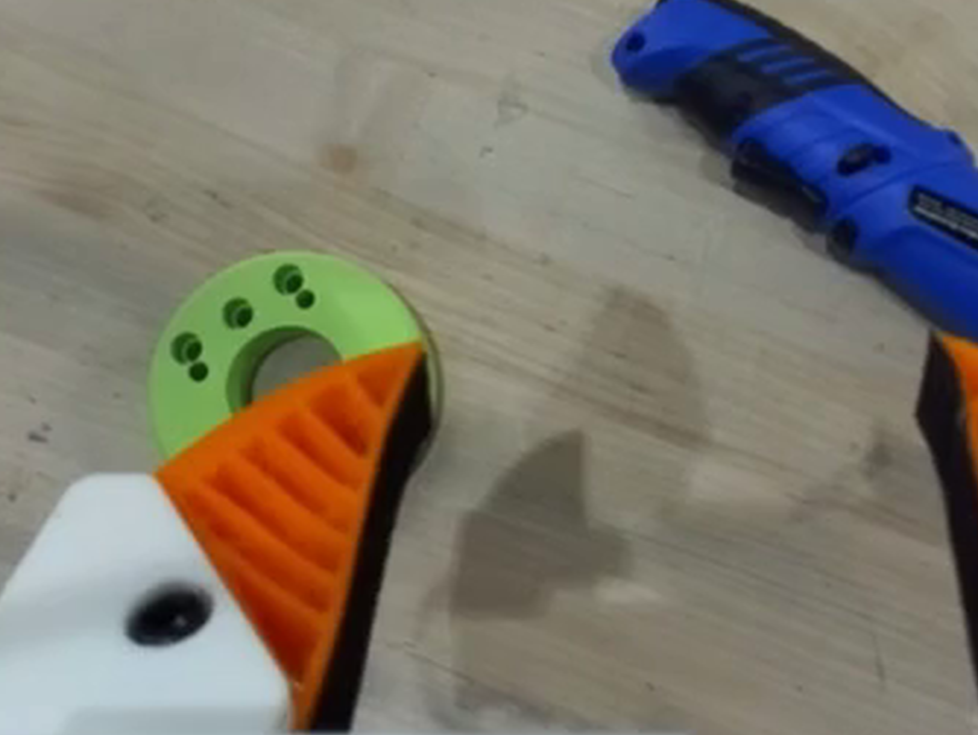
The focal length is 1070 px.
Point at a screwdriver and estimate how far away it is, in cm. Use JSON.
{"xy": [891, 185], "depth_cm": 29.6}
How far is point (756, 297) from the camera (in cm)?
33.5
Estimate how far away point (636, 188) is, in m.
0.341
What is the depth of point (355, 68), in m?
0.347
